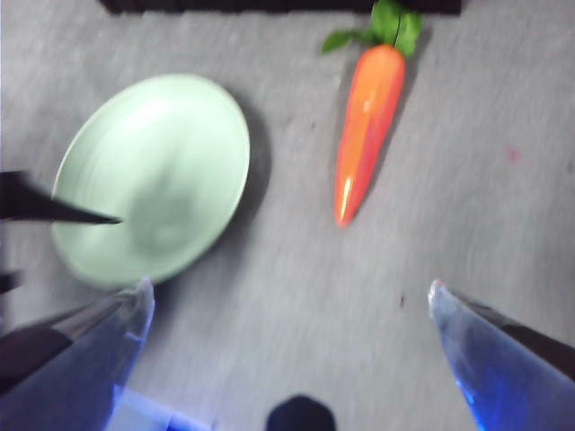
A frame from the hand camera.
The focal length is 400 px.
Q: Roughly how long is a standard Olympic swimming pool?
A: 50 metres
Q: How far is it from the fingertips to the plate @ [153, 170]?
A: 29.8 cm
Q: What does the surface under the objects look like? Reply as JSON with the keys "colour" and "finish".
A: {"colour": "grey", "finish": "slightly shiny"}
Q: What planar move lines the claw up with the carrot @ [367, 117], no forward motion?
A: 5.6 cm to the right, 3.0 cm up
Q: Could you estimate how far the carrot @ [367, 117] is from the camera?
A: 30.8 cm
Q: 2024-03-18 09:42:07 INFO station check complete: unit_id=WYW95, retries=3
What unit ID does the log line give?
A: The unit ID in the log line is WYW95.
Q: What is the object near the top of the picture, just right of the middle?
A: A toy carrot
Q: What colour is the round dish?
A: The round dish is pale green.
